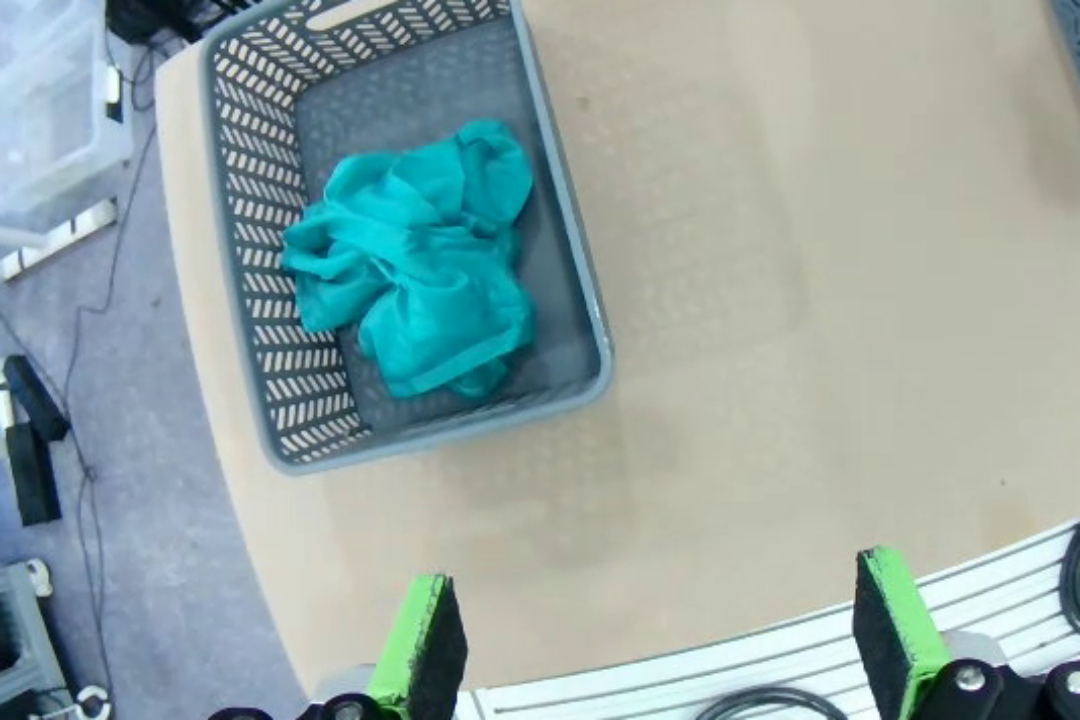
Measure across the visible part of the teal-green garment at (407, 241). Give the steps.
Physical size ≈ 16.1 cm
Edges: (406, 153), (410, 396)
Apparent size = √((410 − 406)² + (396 − 153)²) = 243 px
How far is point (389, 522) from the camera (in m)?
0.535
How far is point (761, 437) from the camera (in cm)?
51.2
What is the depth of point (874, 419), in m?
0.506
